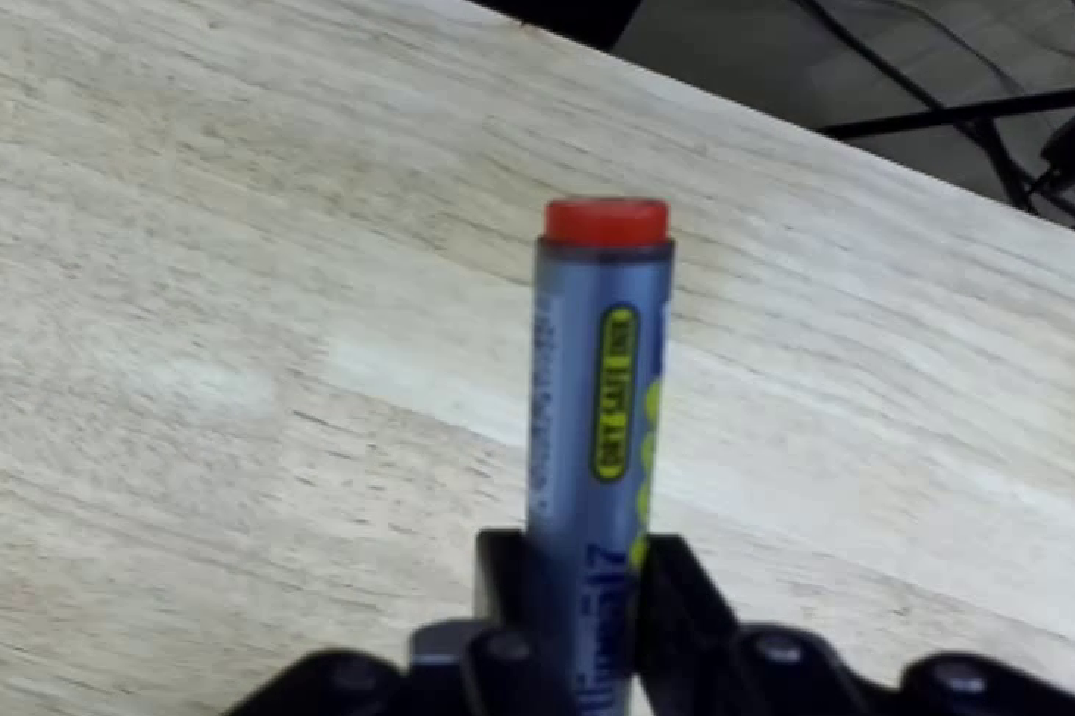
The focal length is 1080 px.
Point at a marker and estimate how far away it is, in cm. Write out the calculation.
Location: (600, 274)
Edge pixels: (530, 466), (650, 476)
Size in the image = sqrt((650 - 530)^2 + (476 - 466)^2) = 120 px
Real size ≈ 1.7 cm
Depth = focal length * real size / size in the image = 1080 * 1.7 / 120 = 15.3 cm
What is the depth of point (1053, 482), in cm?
35.7
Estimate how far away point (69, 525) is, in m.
0.309
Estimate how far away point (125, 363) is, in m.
0.319
